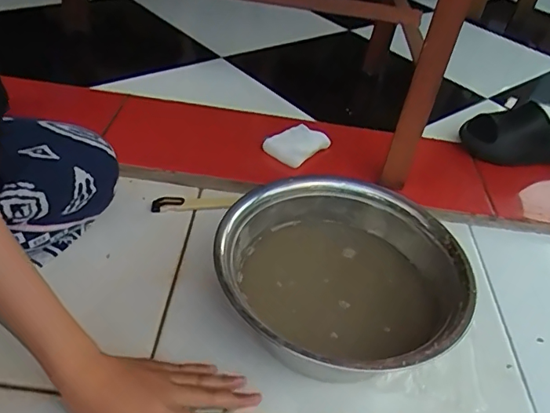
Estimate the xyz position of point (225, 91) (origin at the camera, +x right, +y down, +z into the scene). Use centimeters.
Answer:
(-10.1, -23.5, 102.7)

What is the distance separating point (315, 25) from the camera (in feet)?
4.709

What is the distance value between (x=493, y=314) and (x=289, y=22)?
116.7cm

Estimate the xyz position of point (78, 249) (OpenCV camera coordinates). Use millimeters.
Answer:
(-268, 58, 685)

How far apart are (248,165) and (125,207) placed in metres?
0.358

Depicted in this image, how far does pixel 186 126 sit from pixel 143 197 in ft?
1.278

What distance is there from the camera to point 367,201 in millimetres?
622

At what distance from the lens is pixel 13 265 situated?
42.2cm

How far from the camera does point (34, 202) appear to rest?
1.670ft

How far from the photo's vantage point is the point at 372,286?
1.865 ft

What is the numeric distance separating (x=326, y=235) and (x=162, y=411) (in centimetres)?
28.7

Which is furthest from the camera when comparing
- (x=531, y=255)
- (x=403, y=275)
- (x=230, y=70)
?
(x=230, y=70)

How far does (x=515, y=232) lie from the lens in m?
0.757

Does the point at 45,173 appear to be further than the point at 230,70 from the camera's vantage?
No

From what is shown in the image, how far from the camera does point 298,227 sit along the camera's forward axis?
62.0cm

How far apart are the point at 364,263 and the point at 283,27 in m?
1.145

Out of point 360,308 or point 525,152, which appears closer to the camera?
point 360,308

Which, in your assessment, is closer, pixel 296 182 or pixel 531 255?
pixel 296 182

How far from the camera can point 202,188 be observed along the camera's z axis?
725 mm

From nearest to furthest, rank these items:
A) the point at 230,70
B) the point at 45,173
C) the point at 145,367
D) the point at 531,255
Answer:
the point at 145,367 < the point at 45,173 < the point at 531,255 < the point at 230,70

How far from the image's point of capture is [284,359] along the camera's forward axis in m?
0.520

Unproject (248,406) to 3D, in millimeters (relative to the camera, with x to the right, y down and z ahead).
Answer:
(-25, 189, 475)

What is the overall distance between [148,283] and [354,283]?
0.286 m
